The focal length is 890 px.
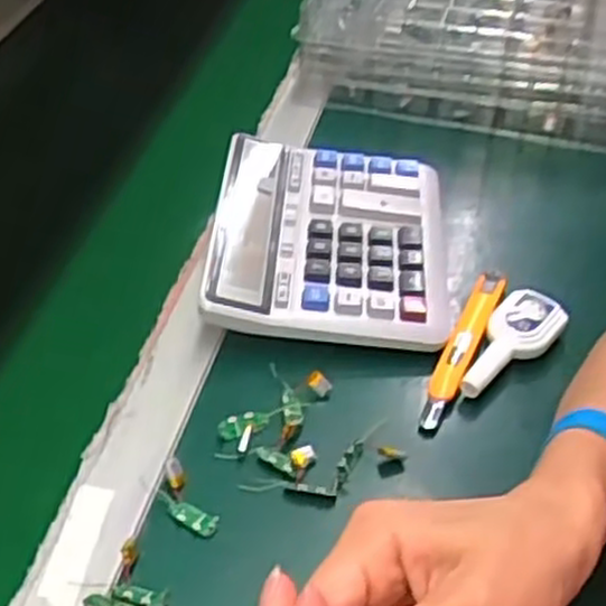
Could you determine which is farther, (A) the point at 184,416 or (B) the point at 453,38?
(B) the point at 453,38

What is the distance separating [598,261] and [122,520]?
1.179 feet

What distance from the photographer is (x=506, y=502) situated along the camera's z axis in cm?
30.5

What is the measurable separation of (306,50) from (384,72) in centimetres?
6.8

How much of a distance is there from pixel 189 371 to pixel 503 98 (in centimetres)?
35.1

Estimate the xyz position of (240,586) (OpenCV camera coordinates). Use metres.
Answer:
(-0.031, 0.140, 0.439)

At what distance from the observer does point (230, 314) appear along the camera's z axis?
534 mm

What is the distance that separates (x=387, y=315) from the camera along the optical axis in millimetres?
540

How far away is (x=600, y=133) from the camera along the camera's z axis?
70.0 cm

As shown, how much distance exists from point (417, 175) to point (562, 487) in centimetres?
35.4

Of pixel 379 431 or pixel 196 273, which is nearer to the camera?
pixel 379 431

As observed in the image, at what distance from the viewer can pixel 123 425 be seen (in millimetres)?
516

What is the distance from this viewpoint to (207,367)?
0.536 meters

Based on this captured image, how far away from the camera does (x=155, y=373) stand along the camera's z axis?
1.775 ft

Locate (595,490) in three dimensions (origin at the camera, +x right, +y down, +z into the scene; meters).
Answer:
(0.107, 0.068, 0.321)

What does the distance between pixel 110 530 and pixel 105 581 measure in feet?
0.100

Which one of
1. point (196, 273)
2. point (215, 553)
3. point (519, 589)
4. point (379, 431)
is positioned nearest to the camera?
point (519, 589)

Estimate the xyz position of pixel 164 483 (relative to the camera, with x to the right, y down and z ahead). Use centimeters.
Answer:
(-7.5, 9.7, 47.9)

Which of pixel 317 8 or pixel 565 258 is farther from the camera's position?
pixel 317 8

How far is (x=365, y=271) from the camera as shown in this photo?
56.4 centimetres

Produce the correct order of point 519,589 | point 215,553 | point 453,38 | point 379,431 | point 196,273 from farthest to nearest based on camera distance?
point 453,38, point 196,273, point 379,431, point 215,553, point 519,589

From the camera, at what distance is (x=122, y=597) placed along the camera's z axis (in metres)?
0.431

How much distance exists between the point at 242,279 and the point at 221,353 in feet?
0.157
